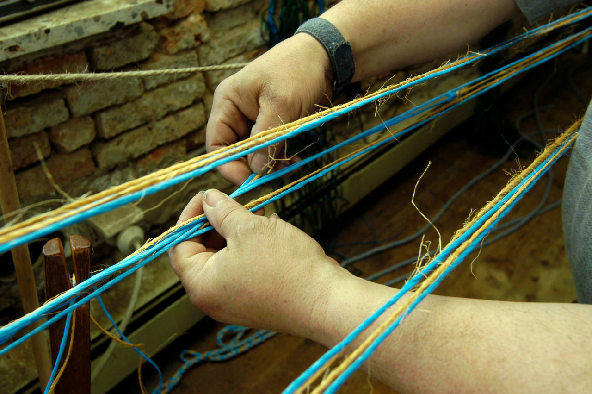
Depth of the brick at (148, 137) from the viewer? (in cm) Answer in a sentence.
I'd estimate 109.3 cm.
What distance is the point at (123, 149) from the camera at? (in cm) Tell me briefly.
Looks like 106.3 cm.
the depth at the point at (70, 88)? (in cm) Answer in a sentence.
Its depth is about 92.9 cm.
Which one is more in the foreground, the point at (329, 207) or the point at (445, 261)? Answer in a sentence.
The point at (445, 261) is closer to the camera.
Distance of the point at (70, 88) relative to the brick at (148, 137)? (in cm) Tell me briefly.
Around 19.7 cm.
How much is the distance from the point at (329, 207) to the point at (123, 149)? (in cm) Answer in a sentence.
The distance is about 57.6 cm.
